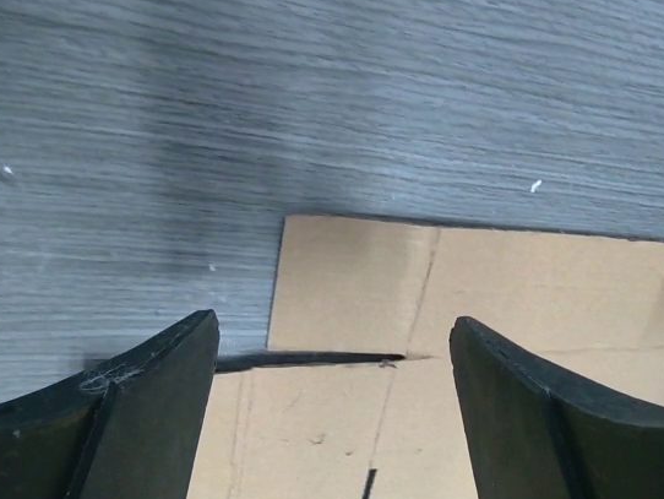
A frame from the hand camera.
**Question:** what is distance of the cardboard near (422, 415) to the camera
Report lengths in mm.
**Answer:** about 222 mm

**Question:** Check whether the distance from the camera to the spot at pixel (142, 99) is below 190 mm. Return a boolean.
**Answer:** true

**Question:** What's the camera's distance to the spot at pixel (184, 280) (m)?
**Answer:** about 0.165 m

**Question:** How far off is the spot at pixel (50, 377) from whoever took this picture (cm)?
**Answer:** about 16.3 cm

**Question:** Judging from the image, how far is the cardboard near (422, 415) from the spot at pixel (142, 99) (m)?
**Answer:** about 0.175 m

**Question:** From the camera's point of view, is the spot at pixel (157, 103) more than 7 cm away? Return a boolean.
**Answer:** true

